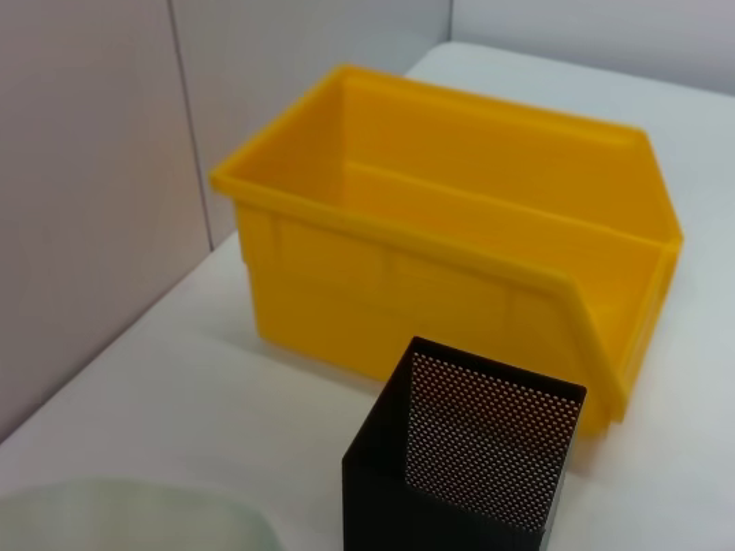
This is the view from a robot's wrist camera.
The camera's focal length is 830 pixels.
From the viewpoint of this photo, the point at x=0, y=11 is 0.36 metres away.
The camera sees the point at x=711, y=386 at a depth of 0.46 metres.
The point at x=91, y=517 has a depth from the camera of 0.34 metres.
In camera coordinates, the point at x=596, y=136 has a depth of 0.45 metres.
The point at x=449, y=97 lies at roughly 0.48 metres from the camera.
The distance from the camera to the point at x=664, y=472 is 0.42 metres.
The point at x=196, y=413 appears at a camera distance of 0.45 metres.
